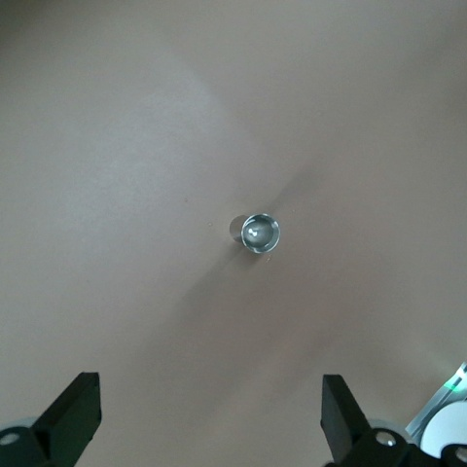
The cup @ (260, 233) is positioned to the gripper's right.
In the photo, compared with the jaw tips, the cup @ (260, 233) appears higher.
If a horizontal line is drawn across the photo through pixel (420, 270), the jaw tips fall below it.
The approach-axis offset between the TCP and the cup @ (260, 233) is 37.8 cm.
